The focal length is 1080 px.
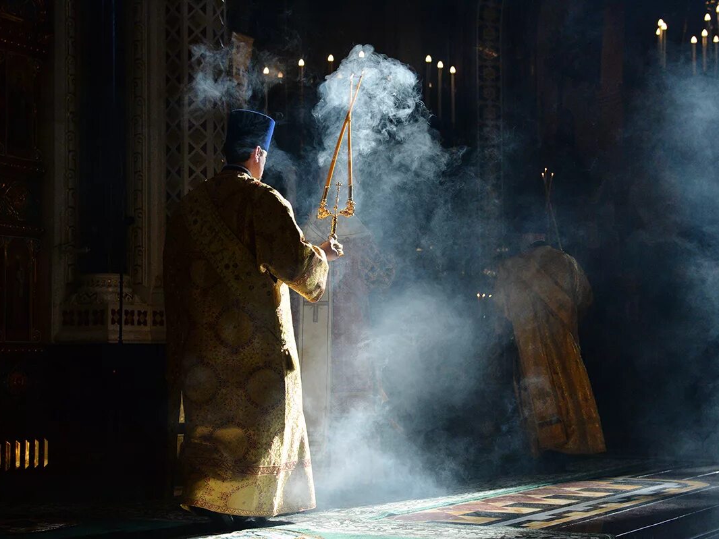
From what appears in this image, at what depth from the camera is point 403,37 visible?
9939 millimetres

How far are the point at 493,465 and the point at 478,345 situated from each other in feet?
5.50

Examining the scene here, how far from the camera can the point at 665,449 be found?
816cm

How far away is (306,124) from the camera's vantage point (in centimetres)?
793

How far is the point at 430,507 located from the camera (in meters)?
5.00

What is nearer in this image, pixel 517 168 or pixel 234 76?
pixel 234 76

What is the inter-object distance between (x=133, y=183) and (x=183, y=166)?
13.1 inches

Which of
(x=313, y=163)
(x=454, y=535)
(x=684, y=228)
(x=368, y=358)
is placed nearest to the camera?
(x=454, y=535)

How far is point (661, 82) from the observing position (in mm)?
9251

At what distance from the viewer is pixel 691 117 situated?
9064 millimetres

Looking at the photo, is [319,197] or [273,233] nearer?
[273,233]

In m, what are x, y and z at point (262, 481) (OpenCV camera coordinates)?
(-0.37, 0.80, 4.08)

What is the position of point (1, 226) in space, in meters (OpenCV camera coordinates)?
(-1.93, -0.23, 5.83)

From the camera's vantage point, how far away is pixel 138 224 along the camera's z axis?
620 cm

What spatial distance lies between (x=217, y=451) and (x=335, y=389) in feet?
6.58

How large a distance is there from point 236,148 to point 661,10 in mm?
6289

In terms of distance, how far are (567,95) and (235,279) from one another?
21.2ft

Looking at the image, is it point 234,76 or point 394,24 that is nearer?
point 234,76

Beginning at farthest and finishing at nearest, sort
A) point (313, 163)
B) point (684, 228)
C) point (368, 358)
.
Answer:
point (684, 228) → point (313, 163) → point (368, 358)

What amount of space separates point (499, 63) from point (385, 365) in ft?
11.2

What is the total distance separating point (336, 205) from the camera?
15.0 ft

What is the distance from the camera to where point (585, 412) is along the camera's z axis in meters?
6.96

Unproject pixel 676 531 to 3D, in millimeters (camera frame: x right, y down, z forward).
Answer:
(1301, 1076, 4442)
